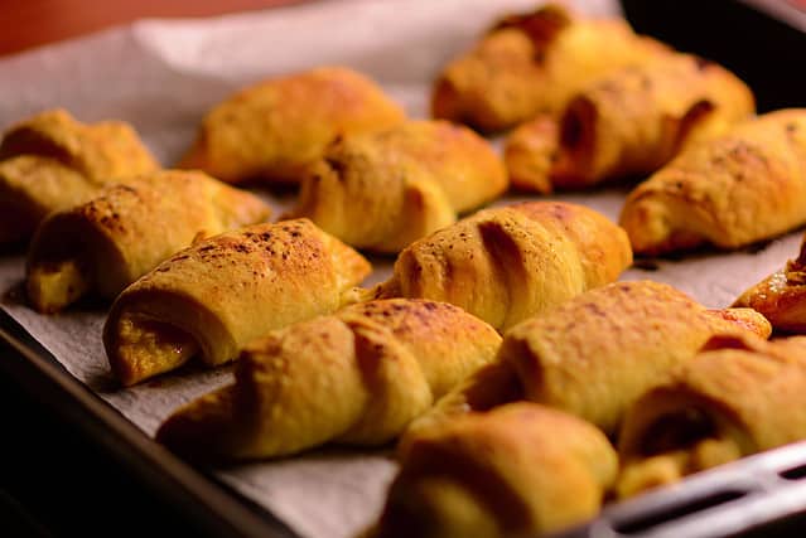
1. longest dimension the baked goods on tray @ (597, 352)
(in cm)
around 9.4cm
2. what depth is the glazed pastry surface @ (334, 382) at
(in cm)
Estimated at 46.2cm.
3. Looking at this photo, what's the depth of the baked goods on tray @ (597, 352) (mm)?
Maybe 460mm.
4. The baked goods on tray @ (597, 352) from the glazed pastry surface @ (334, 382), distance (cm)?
Looks like 6.8cm.
